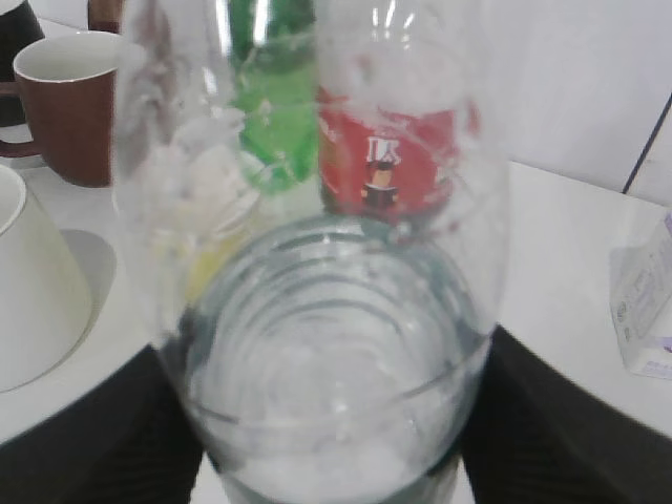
Question: I'd like the distance from the camera to pixel 512,172. [inches] Number only.
Answer: 18.1

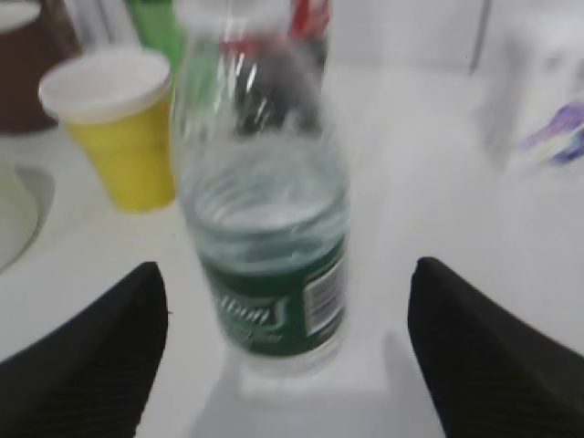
Question: I'd like the distance from the camera to pixel 431,318. [inches] Number only.
Answer: 4.1

